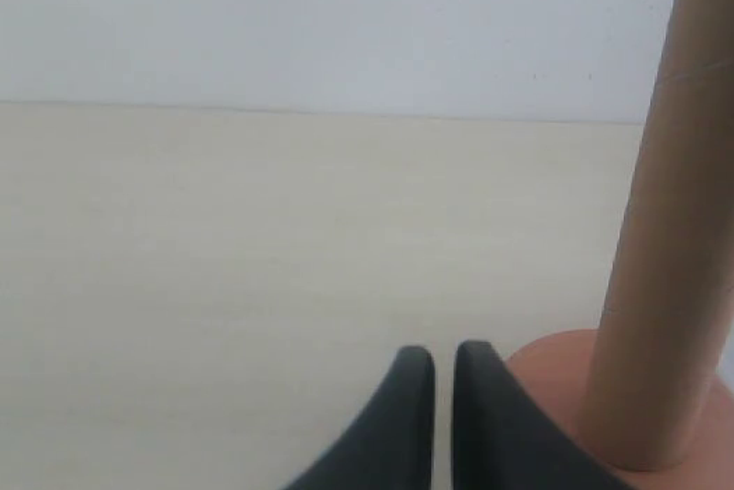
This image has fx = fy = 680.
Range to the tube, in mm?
233 millimeters
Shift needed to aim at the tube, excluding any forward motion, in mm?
right by 84 millimeters, up by 2 millimeters
